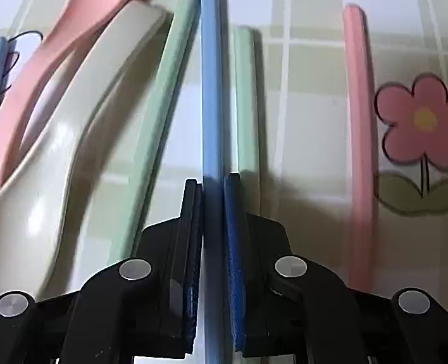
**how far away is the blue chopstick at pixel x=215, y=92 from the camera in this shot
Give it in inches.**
5.6

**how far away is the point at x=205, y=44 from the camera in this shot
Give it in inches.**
5.8

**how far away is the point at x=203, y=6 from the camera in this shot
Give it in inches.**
6.0

